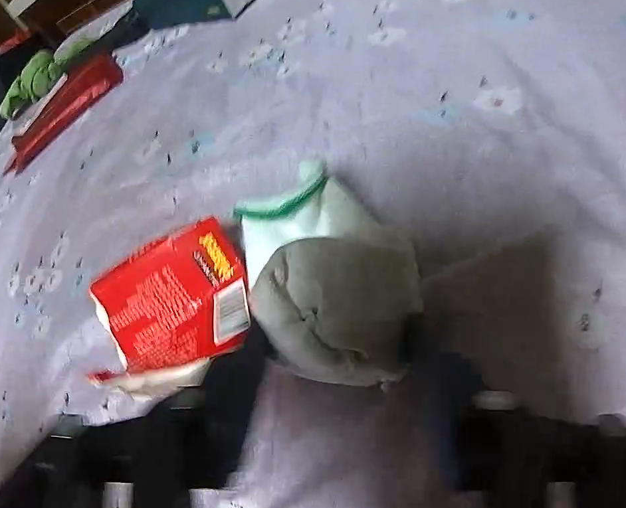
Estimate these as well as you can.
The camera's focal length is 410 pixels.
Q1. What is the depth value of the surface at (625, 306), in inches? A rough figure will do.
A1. about 5 inches

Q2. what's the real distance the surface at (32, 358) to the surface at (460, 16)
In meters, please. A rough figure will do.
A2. about 0.36 meters

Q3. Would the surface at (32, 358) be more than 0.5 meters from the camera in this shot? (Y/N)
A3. N

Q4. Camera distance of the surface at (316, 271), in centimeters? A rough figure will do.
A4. about 10 centimeters

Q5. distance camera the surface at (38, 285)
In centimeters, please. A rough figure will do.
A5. about 25 centimeters

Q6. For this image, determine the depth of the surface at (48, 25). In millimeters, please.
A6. about 940 millimeters

